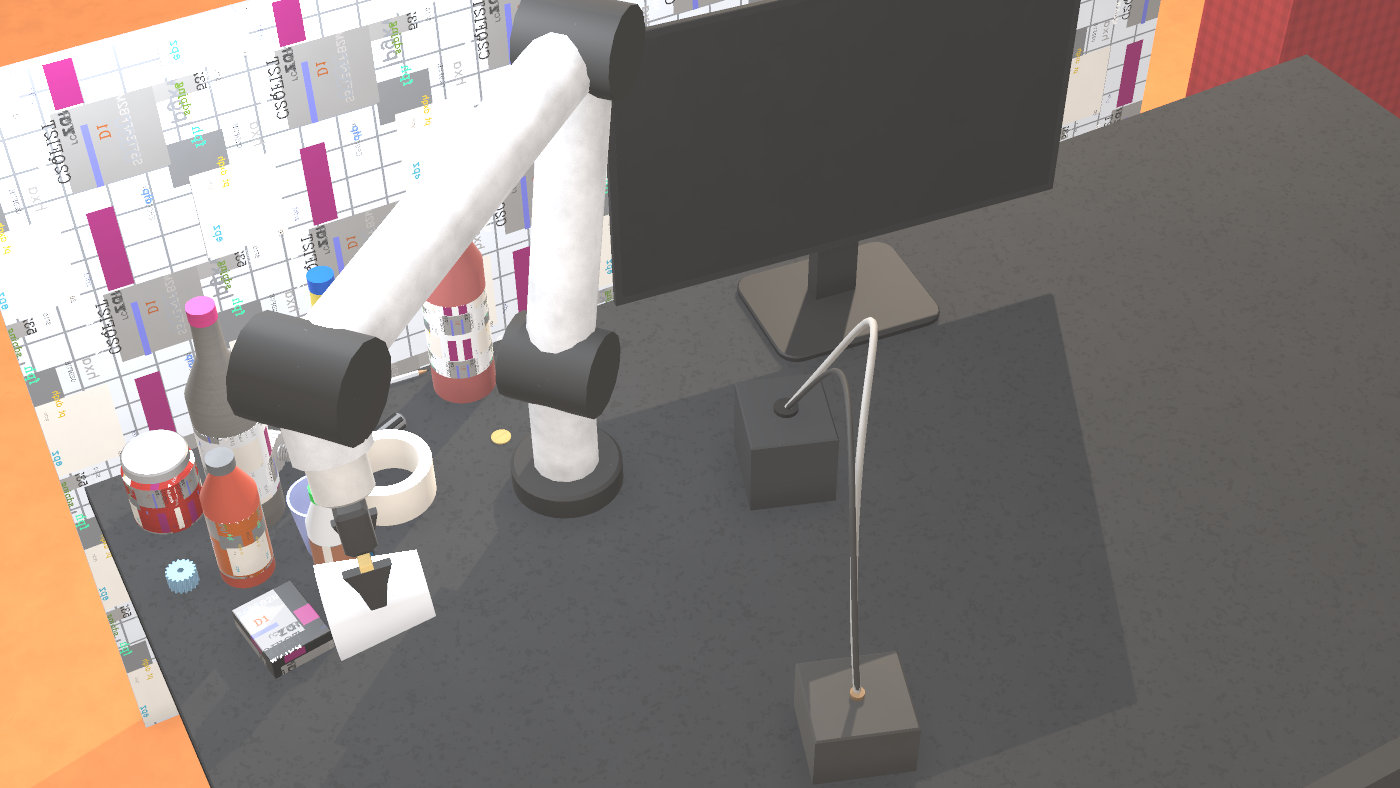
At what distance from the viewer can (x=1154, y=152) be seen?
2575 mm

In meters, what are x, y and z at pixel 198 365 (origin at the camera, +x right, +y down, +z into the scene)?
(-0.518, -0.029, 1.924)

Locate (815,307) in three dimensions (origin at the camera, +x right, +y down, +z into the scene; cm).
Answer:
(14.4, -10.8, 232.5)

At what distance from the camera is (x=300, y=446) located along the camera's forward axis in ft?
5.172

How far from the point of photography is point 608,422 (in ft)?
7.189

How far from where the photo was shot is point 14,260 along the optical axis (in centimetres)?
228.1

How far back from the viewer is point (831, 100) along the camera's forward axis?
2.122 metres

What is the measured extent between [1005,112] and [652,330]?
1.655ft

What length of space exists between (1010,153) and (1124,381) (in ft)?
1.026

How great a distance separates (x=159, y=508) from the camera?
2.030m

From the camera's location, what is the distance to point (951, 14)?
2109 millimetres

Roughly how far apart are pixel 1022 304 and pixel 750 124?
0.466m

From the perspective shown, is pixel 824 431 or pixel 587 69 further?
pixel 824 431

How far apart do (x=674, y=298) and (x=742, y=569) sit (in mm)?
463

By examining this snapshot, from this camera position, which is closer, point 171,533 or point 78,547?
point 171,533

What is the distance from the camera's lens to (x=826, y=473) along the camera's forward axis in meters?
2.061

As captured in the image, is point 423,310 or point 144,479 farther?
point 423,310
